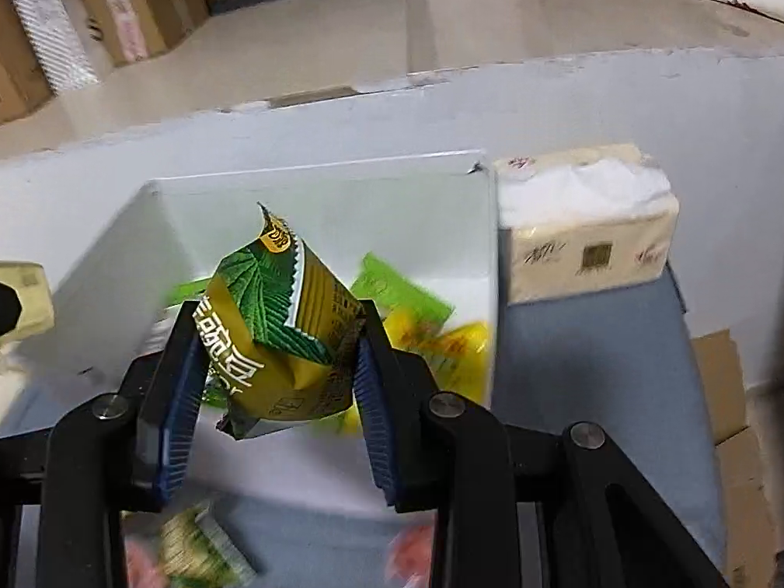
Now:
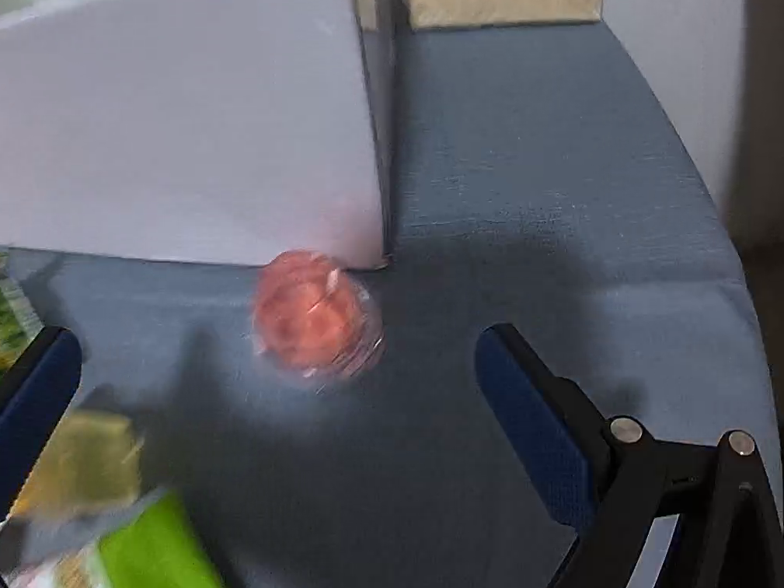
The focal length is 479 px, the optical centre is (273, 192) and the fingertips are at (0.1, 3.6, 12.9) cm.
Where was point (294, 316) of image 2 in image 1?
[420, 556]
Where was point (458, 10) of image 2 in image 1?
[547, 290]
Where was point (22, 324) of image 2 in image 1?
[225, 557]
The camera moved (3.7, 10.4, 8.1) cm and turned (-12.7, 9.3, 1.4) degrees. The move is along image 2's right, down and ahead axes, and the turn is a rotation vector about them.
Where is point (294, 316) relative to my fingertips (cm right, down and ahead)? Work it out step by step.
Match in image 1: (420, 556)
Lens distortion: too large to triangulate
Depth by eye: about 13.6 cm
Right of the camera = (x - centre x) * depth / focal length = (294 - 273) * 13.6 / 479 = 0.6 cm
Down from the camera = (y - centre y) * depth / focal length = (316 - 192) * 13.6 / 479 = 3.5 cm
Offset = (right, down, depth) - fingertips = (0.6, 3.5, 13.6) - (0.1, 3.6, 12.9) = (0.5, -0.1, 0.7) cm
Between the fingers? maybe
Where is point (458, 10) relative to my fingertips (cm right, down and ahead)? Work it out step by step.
Match in image 1: (547, 290)
Lens distortion: too large to triangulate
Depth by eye: about 25.8 cm
Right of the camera: about 11.2 cm
Down from the camera: about -10.9 cm
Offset = (right, down, depth) - fingertips = (11.2, -10.9, 25.8) - (0.1, 3.6, 12.9) = (11.1, -14.5, 12.9) cm
Between the fingers? no
